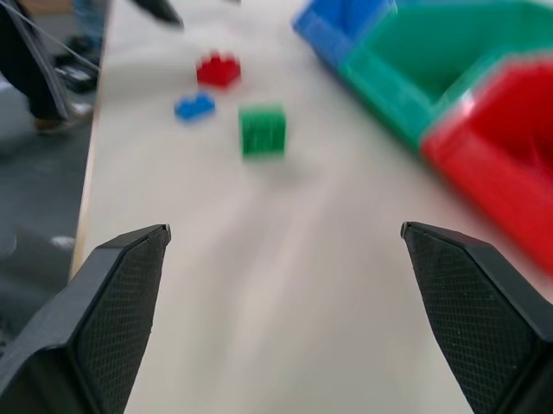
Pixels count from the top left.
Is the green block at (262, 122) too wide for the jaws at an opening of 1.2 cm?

Yes

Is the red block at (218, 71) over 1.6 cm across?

Yes

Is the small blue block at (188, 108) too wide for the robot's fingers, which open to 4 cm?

No

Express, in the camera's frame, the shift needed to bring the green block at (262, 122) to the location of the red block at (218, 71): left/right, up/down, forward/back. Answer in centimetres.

4.3 to the left / 6.7 up / 8.1 forward

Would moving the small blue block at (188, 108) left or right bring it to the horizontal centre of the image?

right

